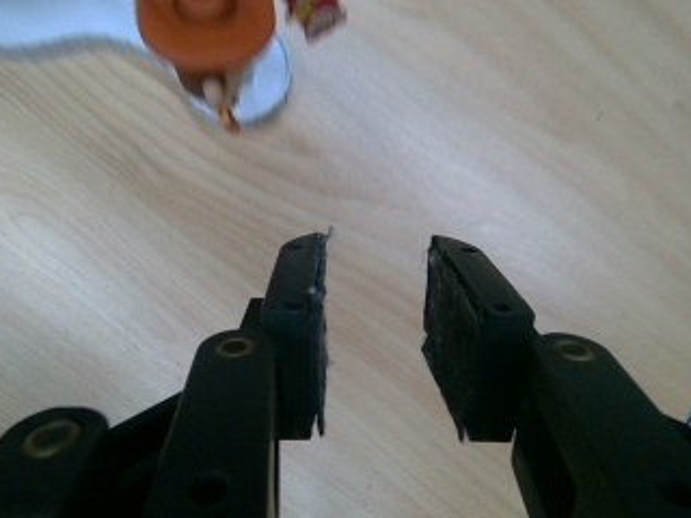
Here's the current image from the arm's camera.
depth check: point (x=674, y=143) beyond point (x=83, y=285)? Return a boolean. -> true
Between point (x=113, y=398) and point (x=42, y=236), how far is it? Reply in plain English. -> It's about 9.2 centimetres.
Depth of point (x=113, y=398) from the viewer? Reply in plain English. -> It's 24.3 centimetres away.
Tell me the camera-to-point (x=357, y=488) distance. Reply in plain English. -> The depth is 26.3 centimetres.
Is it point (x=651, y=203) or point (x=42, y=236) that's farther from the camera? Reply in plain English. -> I think point (x=651, y=203).
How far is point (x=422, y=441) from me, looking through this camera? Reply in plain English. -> That's 26.8 centimetres.
